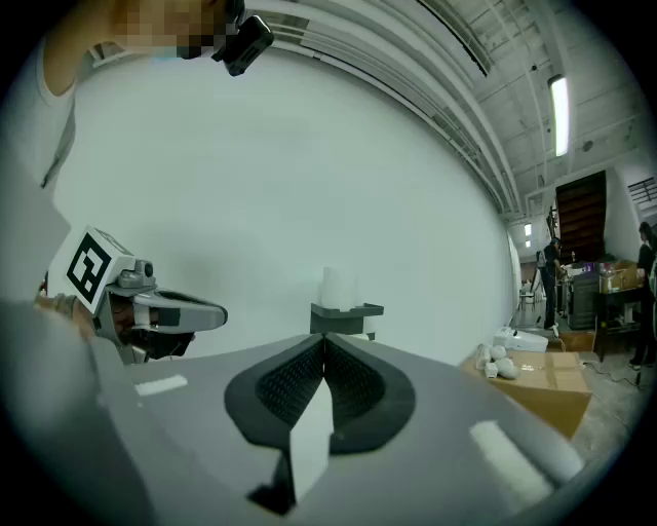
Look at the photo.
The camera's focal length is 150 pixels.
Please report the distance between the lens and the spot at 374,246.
About 48.2 centimeters from the camera.
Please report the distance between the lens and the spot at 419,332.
About 51.2 centimeters from the camera.
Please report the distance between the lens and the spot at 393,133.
About 66.2 centimeters from the camera.
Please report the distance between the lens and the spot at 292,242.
About 38.6 centimeters from the camera.
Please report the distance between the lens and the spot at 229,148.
About 33.9 centimeters from the camera.
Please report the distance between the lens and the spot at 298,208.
About 40.5 centimeters from the camera.
